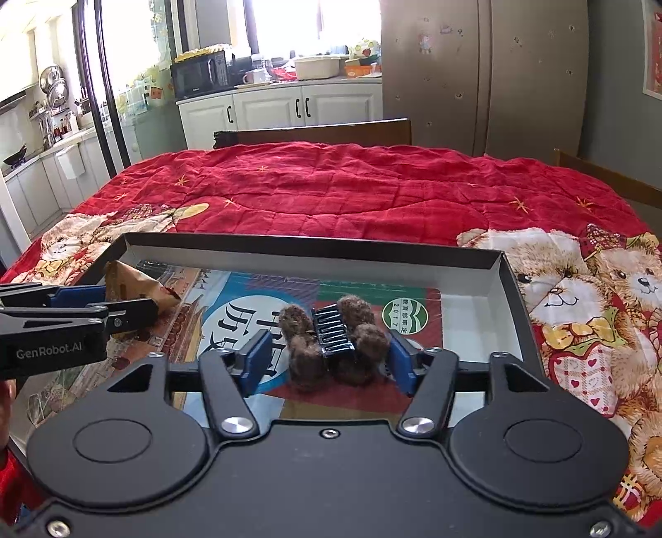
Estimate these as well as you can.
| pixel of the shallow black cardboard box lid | 314,246 |
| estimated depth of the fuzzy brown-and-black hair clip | 0.148 m. |
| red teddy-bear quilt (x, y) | 352,186 |
